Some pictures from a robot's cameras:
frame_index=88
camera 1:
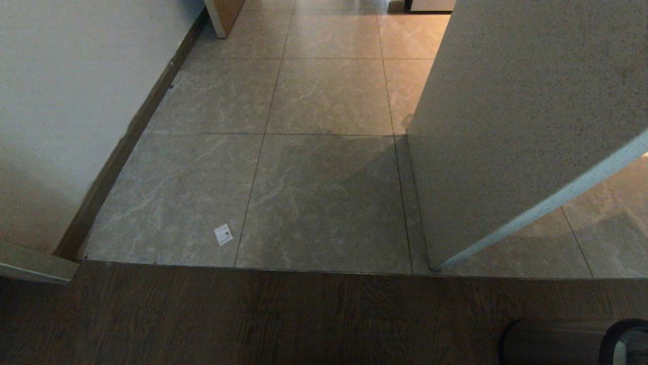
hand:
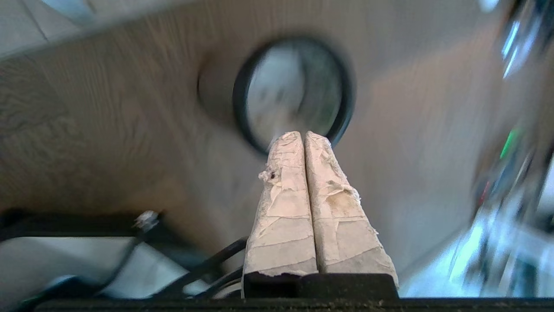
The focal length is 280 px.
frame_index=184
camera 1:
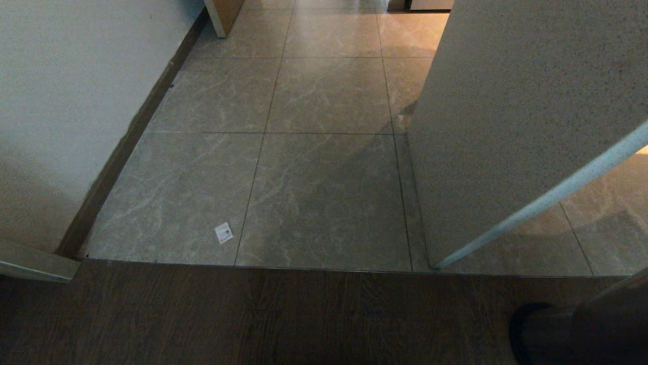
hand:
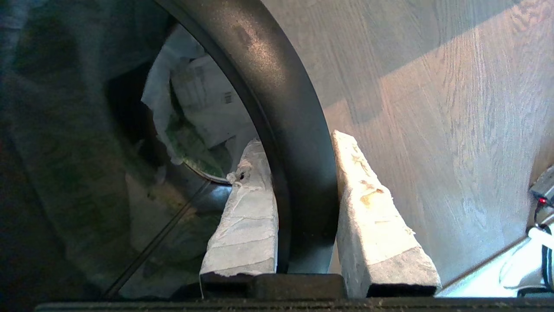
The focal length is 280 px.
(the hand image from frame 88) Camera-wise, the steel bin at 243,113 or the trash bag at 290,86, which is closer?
steel bin
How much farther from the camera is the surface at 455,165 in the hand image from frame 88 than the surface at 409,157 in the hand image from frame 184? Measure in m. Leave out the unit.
0.356
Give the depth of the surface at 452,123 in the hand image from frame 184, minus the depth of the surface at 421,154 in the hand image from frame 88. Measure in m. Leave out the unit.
-0.248
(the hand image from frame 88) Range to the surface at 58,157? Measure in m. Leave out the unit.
0.597
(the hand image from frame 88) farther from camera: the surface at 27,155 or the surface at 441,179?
surface at 441,179
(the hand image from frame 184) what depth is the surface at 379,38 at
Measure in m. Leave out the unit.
0.692
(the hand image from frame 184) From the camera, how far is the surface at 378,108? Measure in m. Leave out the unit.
0.746
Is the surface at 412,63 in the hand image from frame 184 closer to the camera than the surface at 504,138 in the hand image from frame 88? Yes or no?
Yes
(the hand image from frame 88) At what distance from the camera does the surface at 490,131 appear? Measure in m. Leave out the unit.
1.236
